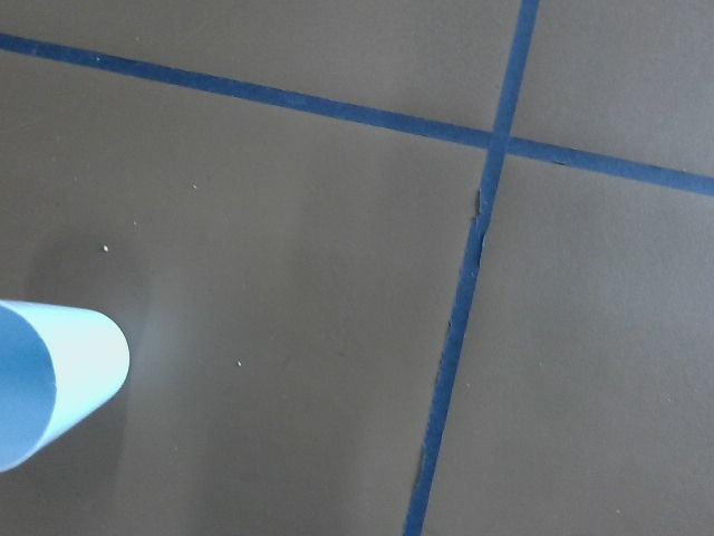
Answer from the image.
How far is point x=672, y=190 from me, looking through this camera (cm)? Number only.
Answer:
29.0
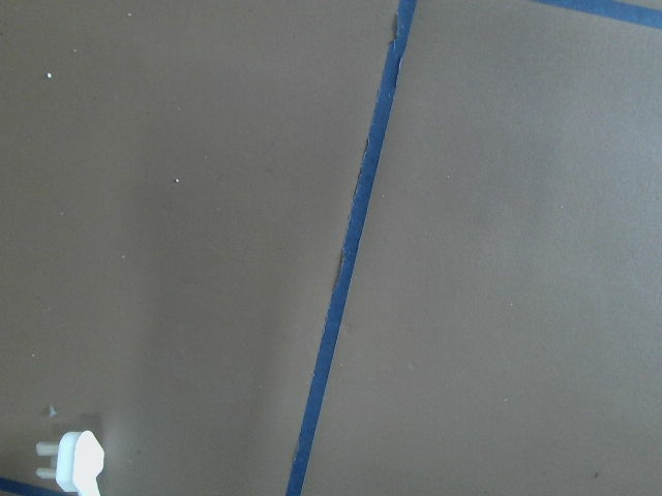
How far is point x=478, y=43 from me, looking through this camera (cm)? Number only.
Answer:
29.1
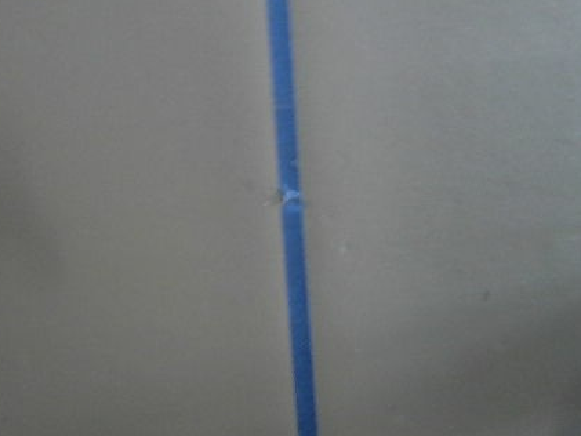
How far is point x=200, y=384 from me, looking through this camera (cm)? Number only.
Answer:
30.8
